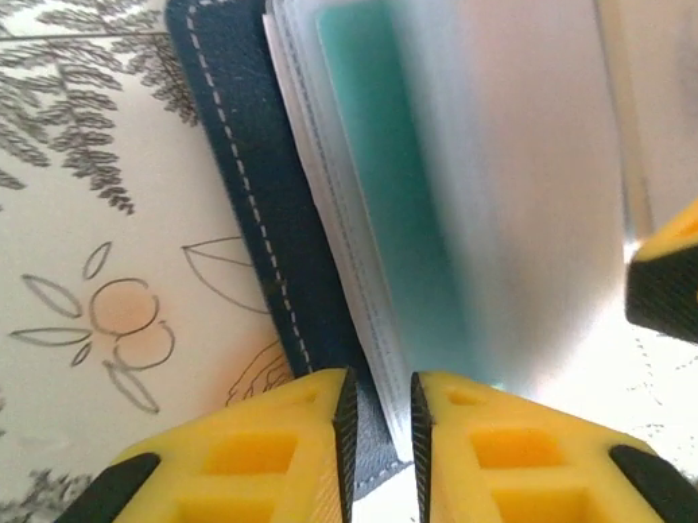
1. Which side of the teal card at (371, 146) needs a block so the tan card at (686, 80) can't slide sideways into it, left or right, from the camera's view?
right
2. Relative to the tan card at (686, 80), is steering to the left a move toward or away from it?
away from
